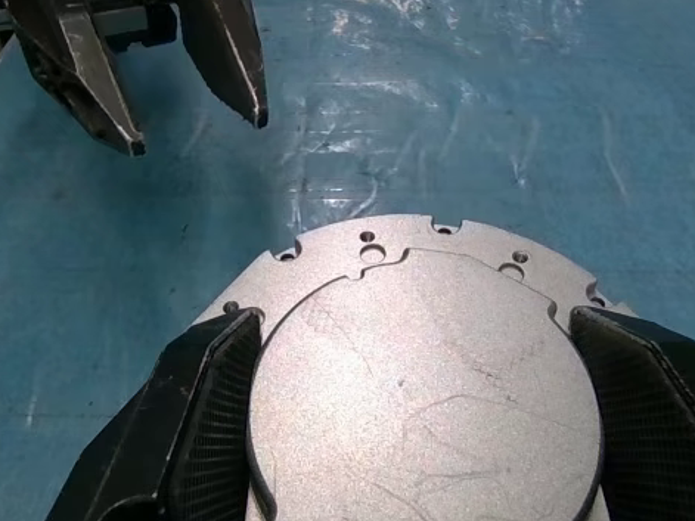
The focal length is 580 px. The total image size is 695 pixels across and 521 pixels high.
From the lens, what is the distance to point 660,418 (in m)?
0.07

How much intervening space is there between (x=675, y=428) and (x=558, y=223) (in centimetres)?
11.6

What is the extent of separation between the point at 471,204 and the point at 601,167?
0.05m

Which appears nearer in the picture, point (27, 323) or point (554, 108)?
point (27, 323)

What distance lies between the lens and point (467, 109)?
0.702 ft

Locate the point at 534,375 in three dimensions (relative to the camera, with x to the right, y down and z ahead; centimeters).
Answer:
(2.8, 1.7, 8.7)

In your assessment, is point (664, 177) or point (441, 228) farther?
point (664, 177)

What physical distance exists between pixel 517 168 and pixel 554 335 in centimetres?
11.2

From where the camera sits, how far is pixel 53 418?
13.7 centimetres

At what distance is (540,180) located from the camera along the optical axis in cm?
19.0

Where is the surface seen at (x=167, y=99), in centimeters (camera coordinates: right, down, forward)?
(-6.7, -6.0, 21.7)

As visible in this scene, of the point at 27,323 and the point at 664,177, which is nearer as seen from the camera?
the point at 27,323

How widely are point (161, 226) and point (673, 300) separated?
149 mm

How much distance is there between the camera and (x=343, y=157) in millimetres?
197

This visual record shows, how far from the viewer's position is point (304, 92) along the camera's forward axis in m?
0.22

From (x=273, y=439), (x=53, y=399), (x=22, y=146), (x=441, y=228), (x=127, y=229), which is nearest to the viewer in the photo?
(x=273, y=439)

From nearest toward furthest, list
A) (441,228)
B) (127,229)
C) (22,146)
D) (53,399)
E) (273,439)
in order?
(273,439)
(441,228)
(53,399)
(127,229)
(22,146)

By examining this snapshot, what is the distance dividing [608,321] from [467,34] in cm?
19.2

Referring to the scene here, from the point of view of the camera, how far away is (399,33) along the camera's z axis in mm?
249

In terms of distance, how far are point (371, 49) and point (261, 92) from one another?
0.12 meters

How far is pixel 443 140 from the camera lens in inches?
7.96

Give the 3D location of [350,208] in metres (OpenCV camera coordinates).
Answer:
(0.001, -0.016, 0.181)

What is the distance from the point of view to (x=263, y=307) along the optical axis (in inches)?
3.99
